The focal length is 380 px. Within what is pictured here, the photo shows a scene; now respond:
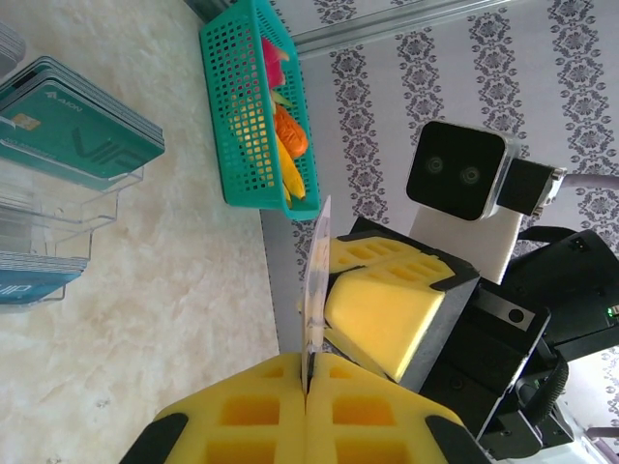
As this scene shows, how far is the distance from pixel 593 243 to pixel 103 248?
1.198 feet

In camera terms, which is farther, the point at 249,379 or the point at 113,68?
the point at 113,68

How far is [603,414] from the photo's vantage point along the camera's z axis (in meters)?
0.632

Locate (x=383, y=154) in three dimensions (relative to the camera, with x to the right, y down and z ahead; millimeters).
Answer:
(163, -164, 770)

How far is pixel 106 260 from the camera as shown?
34.1 centimetres

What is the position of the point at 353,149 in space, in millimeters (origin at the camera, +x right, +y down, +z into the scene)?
(104, -177, 785)

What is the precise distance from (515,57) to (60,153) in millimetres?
783

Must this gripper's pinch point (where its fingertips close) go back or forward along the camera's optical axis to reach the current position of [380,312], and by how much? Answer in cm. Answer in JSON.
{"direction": "forward", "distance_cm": 2.8}

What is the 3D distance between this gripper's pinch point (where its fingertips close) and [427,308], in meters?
0.050

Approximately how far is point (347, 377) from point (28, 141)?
0.197m

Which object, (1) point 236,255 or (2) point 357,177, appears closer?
(1) point 236,255

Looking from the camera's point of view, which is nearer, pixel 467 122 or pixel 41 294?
pixel 41 294

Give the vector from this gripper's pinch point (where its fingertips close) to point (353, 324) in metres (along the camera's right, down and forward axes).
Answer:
(0.015, -0.006, 0.027)

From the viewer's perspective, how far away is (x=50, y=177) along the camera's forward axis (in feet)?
0.708

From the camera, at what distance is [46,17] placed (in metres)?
0.315

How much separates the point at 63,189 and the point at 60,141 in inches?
1.79

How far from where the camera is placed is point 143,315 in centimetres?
37.8

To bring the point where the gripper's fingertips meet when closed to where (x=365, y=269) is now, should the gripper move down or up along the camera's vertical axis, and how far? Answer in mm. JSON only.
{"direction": "up", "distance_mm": 23}

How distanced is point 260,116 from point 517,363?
0.478 metres

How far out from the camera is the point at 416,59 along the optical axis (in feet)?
2.466

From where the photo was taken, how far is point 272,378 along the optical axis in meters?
0.077

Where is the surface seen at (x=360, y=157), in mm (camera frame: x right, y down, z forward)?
(117, -160, 782)

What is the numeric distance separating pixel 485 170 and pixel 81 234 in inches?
12.15

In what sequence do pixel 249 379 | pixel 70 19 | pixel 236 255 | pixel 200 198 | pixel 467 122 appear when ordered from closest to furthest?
pixel 249 379 < pixel 70 19 < pixel 200 198 < pixel 236 255 < pixel 467 122

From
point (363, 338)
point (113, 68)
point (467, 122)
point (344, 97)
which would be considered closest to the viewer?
point (363, 338)

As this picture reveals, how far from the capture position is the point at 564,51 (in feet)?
2.238

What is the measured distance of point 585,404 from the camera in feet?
2.091
